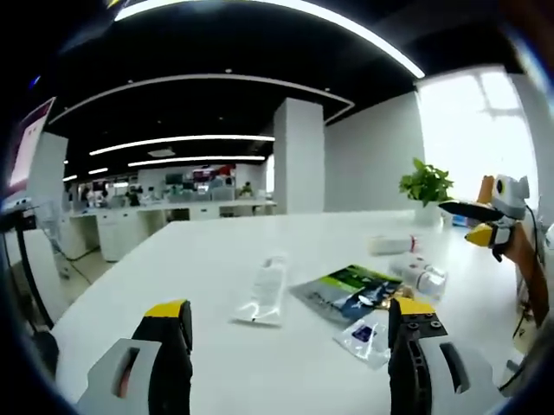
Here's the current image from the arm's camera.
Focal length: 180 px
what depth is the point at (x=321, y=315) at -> approximately 20.6 cm
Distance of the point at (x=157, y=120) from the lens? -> approximately 291.2 cm
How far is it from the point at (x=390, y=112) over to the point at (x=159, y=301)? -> approximately 343.0 cm
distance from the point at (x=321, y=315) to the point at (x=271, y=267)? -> approximately 12.7 cm
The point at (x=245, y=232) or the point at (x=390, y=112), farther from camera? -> the point at (x=390, y=112)
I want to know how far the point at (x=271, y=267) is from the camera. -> approximately 30.4 cm
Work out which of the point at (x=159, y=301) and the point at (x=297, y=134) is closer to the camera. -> the point at (x=159, y=301)
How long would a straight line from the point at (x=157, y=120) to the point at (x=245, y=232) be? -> approximately 415.8 cm
